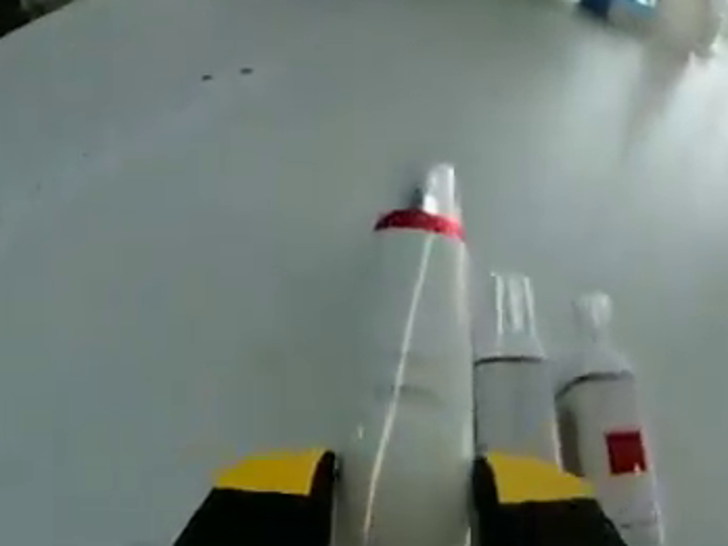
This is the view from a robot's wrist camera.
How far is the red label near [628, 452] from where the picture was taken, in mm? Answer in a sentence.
The estimated depth of the red label near [628, 452] from the camera is 120 mm.
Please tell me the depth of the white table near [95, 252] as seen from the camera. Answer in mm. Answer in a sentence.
In camera coordinates, the white table near [95, 252] has a depth of 204 mm.
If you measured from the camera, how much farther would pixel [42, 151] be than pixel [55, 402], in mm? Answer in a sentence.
Depth-wise, pixel [42, 151] exceeds pixel [55, 402] by 110 mm.
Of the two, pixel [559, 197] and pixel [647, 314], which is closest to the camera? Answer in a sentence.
In the depth comparison of pixel [559, 197] and pixel [647, 314], the closer one is pixel [647, 314].
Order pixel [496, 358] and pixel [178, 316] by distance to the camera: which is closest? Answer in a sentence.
Between pixel [496, 358] and pixel [178, 316], the one that comes first in depth is pixel [496, 358].
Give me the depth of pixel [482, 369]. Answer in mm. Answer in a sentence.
The distance between the lens and pixel [482, 369] is 144 mm.
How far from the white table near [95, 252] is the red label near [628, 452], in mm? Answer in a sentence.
The straight-line distance between the red label near [628, 452] and the white table near [95, 252] is 255 mm.
